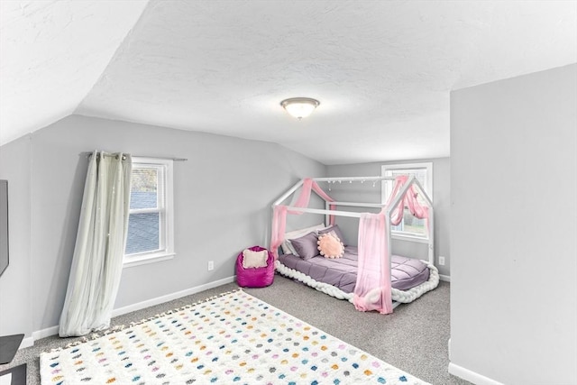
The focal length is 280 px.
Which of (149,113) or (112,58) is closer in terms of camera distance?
(112,58)

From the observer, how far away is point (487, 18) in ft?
4.57

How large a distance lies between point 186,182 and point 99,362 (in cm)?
207

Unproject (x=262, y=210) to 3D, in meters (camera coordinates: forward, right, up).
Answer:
(4.60, -0.42, -0.29)

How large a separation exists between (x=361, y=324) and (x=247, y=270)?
171 cm

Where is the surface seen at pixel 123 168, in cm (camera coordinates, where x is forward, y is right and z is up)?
(306, -178, 26)

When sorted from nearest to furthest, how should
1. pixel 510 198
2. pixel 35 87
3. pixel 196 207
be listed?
pixel 35 87, pixel 510 198, pixel 196 207

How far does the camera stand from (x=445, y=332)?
276 centimetres

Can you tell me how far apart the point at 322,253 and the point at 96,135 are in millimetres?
3403

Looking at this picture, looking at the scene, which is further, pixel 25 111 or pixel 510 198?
pixel 510 198

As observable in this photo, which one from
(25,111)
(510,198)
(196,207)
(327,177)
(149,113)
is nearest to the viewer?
(25,111)

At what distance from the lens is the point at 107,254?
2924 millimetres

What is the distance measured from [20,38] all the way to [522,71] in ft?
8.20

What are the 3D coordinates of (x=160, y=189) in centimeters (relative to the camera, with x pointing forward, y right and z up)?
(360, -162, 3)

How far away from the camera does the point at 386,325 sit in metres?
2.94

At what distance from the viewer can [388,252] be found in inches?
129

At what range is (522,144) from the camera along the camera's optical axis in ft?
6.18

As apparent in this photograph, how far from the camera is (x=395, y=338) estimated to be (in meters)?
2.68

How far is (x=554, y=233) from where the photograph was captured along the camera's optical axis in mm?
1778

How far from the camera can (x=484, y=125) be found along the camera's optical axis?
2.03m

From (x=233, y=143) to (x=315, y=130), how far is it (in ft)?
4.11

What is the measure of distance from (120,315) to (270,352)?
189 centimetres

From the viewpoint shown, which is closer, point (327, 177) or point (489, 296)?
point (489, 296)
